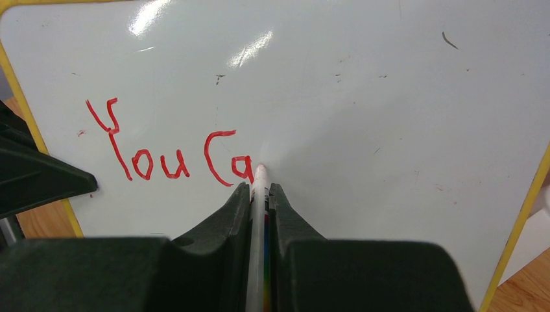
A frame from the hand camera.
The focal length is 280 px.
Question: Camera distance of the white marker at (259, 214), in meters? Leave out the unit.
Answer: 0.126

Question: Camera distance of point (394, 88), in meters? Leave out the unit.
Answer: 0.167

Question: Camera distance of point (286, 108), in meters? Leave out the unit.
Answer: 0.176

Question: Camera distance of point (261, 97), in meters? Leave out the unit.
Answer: 0.175

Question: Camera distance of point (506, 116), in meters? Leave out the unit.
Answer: 0.171

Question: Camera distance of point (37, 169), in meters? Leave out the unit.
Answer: 0.195

